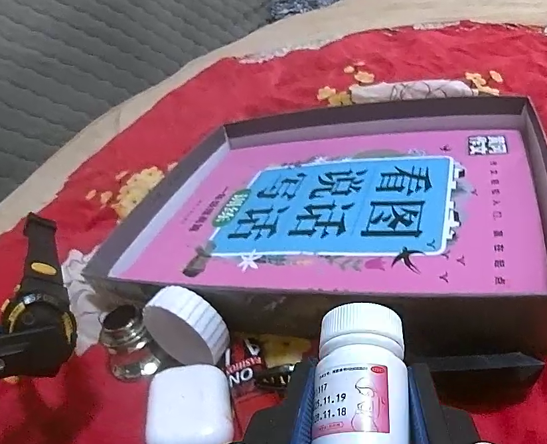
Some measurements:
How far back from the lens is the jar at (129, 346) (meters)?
Around 0.223 m.
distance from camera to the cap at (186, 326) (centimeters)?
20.2 cm or so.
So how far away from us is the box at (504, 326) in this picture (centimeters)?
Roughly 14.8 cm from the viewpoint.
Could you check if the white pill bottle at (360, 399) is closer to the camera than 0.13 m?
yes
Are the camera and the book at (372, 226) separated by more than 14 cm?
yes
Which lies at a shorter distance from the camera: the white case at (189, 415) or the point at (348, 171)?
The white case at (189, 415).
